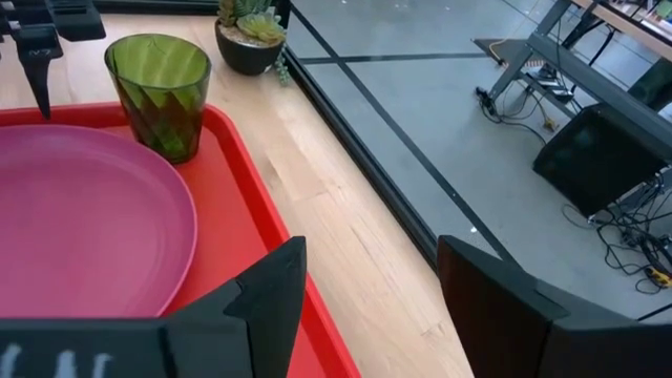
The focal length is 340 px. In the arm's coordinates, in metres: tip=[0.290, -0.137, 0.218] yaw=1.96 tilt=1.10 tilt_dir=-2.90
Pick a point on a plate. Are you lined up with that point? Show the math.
Plate: at (99, 213)
Where the gripper would land if lowered vertically: below the image
Error right in the image ≈ -0.184 m
Error up in the image ≈ 0.134 m
Image right, in the arm's axes = (cos(yaw), sin(yaw)) = (cos(1.96), sin(1.96)) = (-0.379, 0.925)
Image up, in the arm's axes = (-sin(yaw), cos(yaw)) = (-0.925, -0.379)
Move = error right × image right + error up × image up = -0.184 × (-0.379, 0.925) + 0.134 × (-0.925, -0.379) = (-0.054, -0.221) m
New position = tip + move = (0.290, -0.137) + (-0.054, -0.221) = (0.236, -0.358) m
Length of the move = √((-0.054)² + (-0.221)²) = 0.228 m
Lined up (within 0.02 m)? 0.228 ≥ 0.02, so no
